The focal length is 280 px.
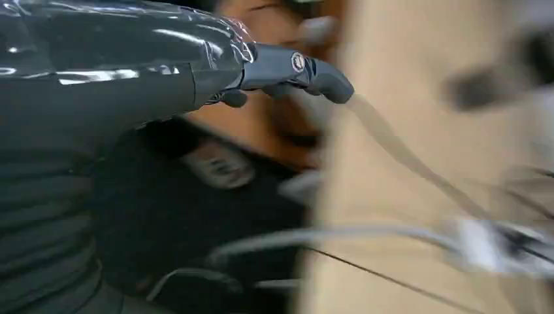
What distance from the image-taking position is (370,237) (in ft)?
0.902

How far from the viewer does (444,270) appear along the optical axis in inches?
12.44

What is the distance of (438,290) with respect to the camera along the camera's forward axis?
30.2cm

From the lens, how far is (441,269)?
31.5cm

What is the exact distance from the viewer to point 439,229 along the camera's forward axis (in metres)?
0.336

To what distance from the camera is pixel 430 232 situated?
32.3 centimetres
